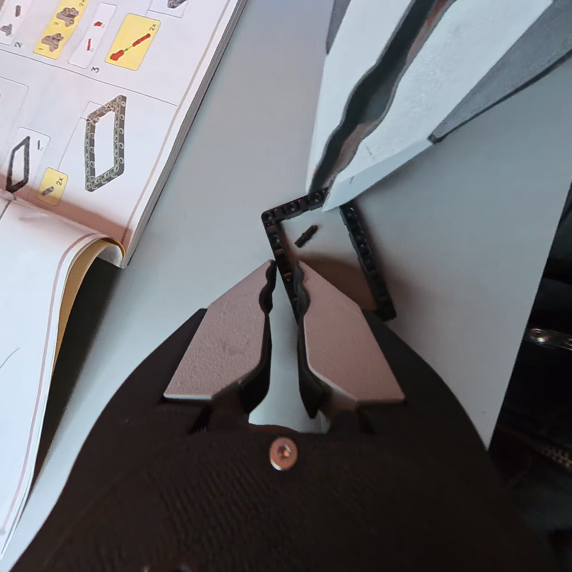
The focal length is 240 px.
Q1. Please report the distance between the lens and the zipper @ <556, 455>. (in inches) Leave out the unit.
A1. 4.7

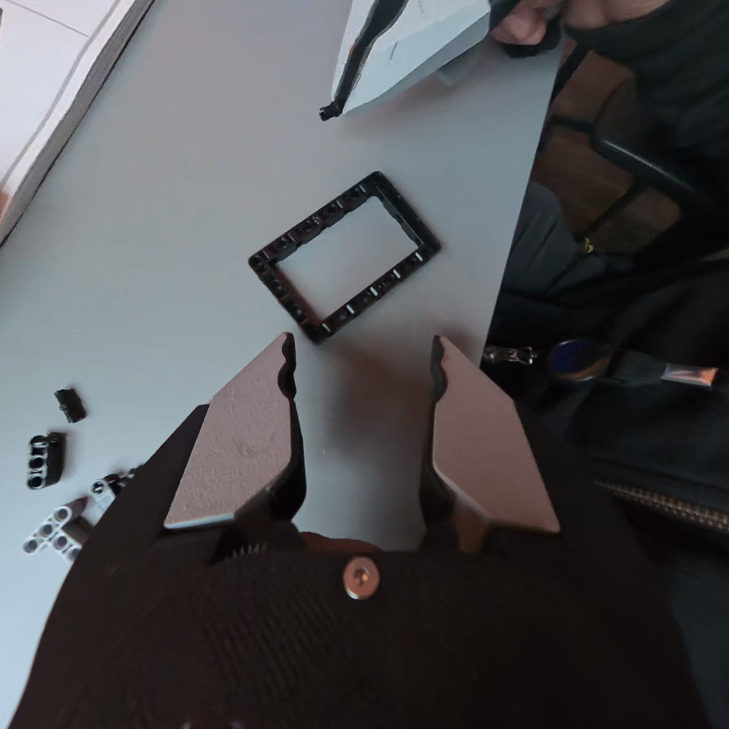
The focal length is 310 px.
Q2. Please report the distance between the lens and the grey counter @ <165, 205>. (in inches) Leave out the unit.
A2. 6.3

